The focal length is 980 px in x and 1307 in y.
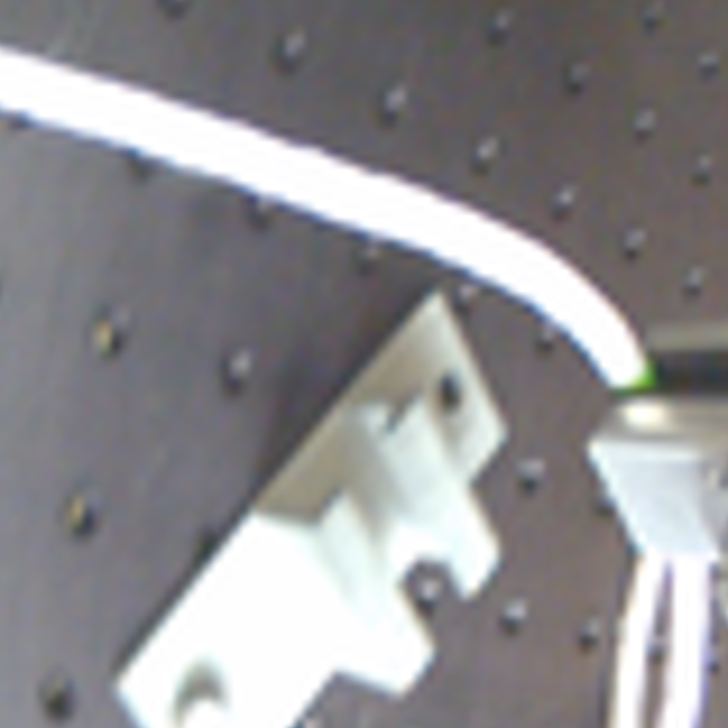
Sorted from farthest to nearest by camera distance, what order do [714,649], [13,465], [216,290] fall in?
[714,649], [216,290], [13,465]

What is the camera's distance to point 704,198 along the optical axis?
25.5 cm

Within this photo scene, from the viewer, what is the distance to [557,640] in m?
0.221

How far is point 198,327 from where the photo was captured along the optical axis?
17.9 centimetres

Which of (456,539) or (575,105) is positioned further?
(575,105)

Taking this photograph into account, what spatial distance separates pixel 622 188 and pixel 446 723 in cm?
10.8

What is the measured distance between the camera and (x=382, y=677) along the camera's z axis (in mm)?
170

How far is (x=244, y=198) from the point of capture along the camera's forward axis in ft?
0.605

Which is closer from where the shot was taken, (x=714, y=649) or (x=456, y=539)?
(x=456, y=539)

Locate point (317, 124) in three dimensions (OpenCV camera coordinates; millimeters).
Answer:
(-9, -36, 194)

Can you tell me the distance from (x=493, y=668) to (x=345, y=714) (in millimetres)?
38

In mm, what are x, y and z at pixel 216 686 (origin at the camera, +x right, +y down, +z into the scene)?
(-27, 44, 174)

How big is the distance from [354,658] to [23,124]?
9.3cm

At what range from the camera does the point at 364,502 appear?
193 mm

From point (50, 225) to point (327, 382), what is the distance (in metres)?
0.059

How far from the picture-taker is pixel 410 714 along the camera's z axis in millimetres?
199

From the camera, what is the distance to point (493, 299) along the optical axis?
0.214 meters

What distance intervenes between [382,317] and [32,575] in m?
0.080

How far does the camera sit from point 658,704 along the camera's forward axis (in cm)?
23.9

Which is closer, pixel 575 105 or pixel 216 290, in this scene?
pixel 216 290

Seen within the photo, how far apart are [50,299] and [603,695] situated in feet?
0.482

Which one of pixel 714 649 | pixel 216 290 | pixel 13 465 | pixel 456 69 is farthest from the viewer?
pixel 714 649

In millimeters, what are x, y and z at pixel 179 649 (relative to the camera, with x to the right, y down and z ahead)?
(-33, 38, 171)
